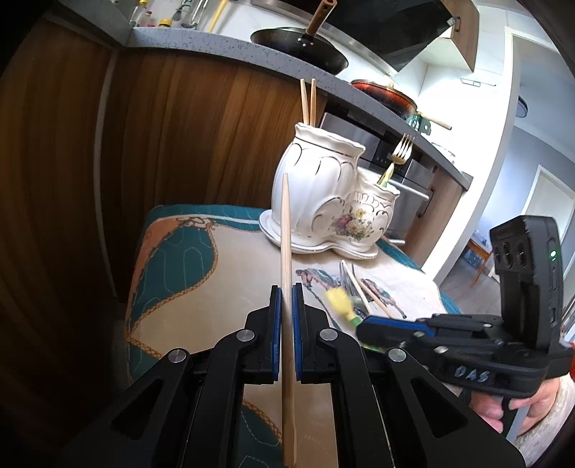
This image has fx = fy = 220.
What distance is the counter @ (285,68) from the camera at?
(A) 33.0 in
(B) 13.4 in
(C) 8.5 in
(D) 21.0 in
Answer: B
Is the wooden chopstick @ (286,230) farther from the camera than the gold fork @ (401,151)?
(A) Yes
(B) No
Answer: B
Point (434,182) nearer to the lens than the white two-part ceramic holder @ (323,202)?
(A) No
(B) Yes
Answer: A
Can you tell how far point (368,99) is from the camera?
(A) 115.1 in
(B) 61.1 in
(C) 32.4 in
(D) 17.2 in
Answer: D
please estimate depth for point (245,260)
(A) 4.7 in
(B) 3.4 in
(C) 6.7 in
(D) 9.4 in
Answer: D
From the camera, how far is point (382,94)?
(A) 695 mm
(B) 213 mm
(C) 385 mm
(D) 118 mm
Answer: A
